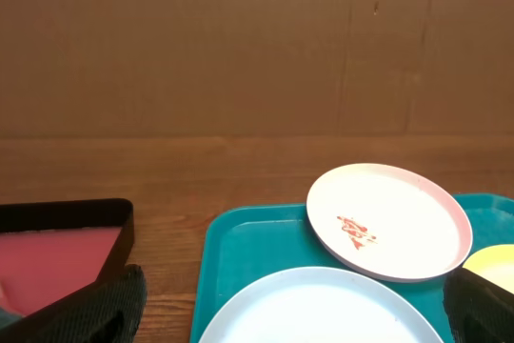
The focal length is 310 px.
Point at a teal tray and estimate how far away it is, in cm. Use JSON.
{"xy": [262, 242], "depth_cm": 34.7}
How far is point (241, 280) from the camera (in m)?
0.301
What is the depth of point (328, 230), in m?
0.349
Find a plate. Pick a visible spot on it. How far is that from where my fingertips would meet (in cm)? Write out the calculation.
Where the fingertips would meet: pixel (292, 282), depth ~ 9.5 cm
Plate: pixel (391, 224), depth ~ 37.2 cm
Forward = object depth - fingertip depth = 37.2 - 9.5 = 27.7 cm
Right of the fingertips ~ 11.6 cm
Down from the fingertips ~ 2.9 cm
Distance = sqrt(forward**2 + right**2 + down**2) = sqrt(27.7**2 + 11.6**2 + 2.9**2) = 30.2 cm
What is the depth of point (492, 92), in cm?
62.8
